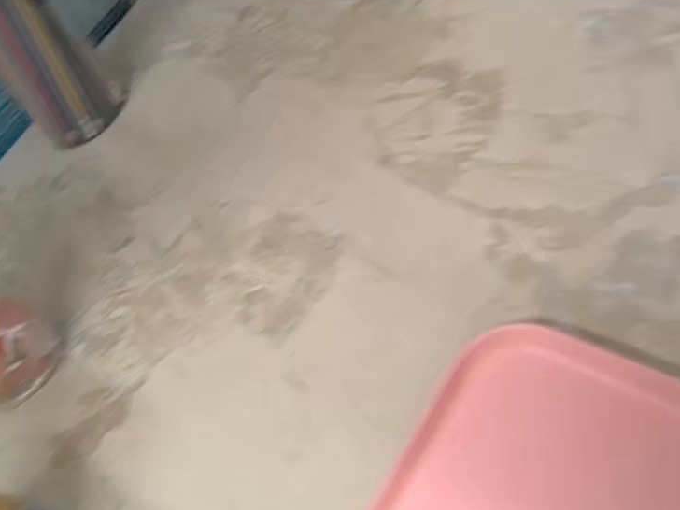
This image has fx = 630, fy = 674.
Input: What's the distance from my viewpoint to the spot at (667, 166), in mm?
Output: 342 millimetres
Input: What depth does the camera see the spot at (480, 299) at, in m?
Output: 0.340 metres
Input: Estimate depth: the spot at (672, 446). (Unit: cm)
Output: 25.9 centimetres
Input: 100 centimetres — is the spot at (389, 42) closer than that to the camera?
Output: Yep
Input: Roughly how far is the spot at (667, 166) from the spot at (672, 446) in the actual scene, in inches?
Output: 6.0 inches
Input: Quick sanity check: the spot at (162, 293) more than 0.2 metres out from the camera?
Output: Yep
